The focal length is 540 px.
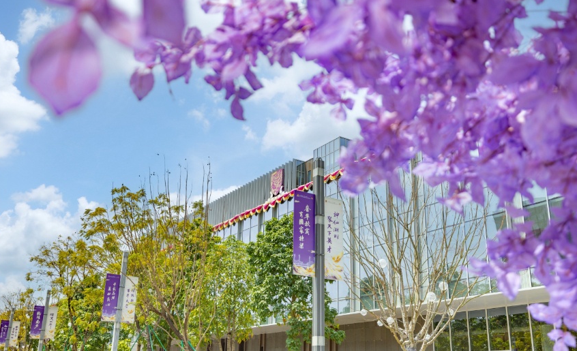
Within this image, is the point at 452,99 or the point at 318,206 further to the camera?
the point at 318,206

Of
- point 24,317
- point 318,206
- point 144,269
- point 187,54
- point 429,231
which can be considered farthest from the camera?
point 24,317

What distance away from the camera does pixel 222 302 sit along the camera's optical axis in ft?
69.0

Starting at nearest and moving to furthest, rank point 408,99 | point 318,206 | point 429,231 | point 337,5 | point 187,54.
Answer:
point 337,5 → point 408,99 → point 187,54 → point 318,206 → point 429,231

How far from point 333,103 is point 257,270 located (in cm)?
2001

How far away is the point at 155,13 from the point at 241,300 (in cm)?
2175

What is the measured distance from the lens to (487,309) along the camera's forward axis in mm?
18826

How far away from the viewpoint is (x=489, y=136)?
1617mm

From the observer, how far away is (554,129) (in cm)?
114

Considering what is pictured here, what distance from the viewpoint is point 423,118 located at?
4.60 ft

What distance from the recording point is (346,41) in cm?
120

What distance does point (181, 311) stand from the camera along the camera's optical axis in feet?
71.5

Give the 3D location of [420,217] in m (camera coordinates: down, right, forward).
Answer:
(1.56, 4.93, 20.21)

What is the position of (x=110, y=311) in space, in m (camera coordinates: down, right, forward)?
(3.76, -4.92, 14.91)

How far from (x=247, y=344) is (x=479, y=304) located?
18927 mm

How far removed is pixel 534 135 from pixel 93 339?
35.8 m

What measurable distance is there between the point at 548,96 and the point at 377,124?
482 mm

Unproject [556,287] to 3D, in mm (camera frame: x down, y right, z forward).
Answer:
(368, 877, 1768)

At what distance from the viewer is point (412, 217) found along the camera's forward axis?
35.2 ft

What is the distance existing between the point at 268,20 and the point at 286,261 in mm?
19626

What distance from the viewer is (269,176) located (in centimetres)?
3237

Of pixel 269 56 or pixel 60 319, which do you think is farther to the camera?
pixel 60 319

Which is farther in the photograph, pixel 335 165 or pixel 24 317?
pixel 24 317
